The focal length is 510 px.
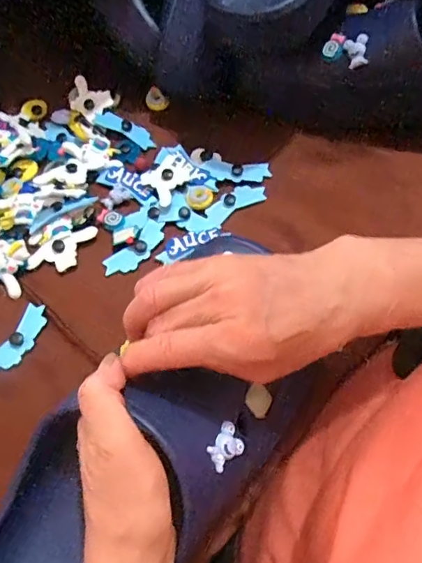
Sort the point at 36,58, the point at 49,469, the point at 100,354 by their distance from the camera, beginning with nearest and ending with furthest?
1. the point at 49,469
2. the point at 100,354
3. the point at 36,58

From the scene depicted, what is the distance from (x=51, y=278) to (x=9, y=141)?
144mm

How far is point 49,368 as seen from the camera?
0.386 meters

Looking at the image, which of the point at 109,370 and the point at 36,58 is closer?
the point at 109,370

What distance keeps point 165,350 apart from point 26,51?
37.8cm

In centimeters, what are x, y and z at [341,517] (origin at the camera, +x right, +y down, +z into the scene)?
(6.5, 11.8, 25.0)

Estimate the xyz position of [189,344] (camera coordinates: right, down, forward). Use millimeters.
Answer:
(-11, 31, 248)

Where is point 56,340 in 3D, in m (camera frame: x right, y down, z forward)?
(-0.122, 0.046, 0.397)

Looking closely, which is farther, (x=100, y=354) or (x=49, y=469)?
(x=100, y=354)

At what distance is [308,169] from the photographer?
0.487 metres

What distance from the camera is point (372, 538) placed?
0.720 feet

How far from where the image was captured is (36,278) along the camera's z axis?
0.420 meters

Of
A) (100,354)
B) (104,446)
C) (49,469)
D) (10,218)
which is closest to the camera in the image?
(104,446)

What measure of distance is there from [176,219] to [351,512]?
27.8 centimetres

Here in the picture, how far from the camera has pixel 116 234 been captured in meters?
0.435

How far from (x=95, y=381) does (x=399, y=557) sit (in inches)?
6.18

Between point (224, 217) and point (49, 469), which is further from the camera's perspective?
point (224, 217)

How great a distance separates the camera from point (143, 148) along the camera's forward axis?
491 mm

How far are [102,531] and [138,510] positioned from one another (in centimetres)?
2.1

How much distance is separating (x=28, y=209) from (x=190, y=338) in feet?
0.844

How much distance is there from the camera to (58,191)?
436mm

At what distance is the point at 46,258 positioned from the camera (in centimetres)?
42.5

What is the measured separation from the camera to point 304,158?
48.4cm
